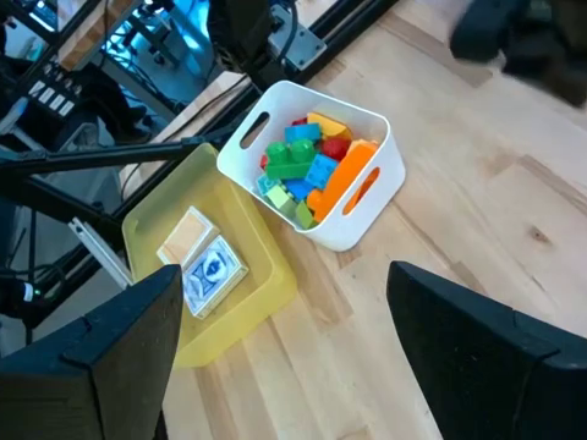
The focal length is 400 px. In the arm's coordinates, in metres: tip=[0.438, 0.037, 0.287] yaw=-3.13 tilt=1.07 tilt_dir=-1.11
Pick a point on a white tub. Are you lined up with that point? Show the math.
White tub: at (356, 209)
Spot straight below the gripper: (506, 396)
Offset right in the picture ≈ -0.074 m
Offset up in the picture ≈ 0.172 m
Picture right, in the arm's axes = (cos(yaw), sin(yaw)) = (cos(-3.13), sin(-3.13)) = (-1.000, -0.012)
Picture up, in the arm's axes = (-sin(yaw), cos(yaw)) = (0.012, -1.000)
Move = offset right × picture right + offset up × picture up = -0.074 × (-1.000, -0.012) + 0.172 × (0.012, -1.000) = (0.076, -0.171) m
Target = tip + move = (0.438, 0.037) + (0.076, -0.171) = (0.514, -0.134) m
Length of the move = √(0.076² + (-0.171)²) = 0.187 m
Lined up (within 0.02 m)? 0.187 ≥ 0.02, so no
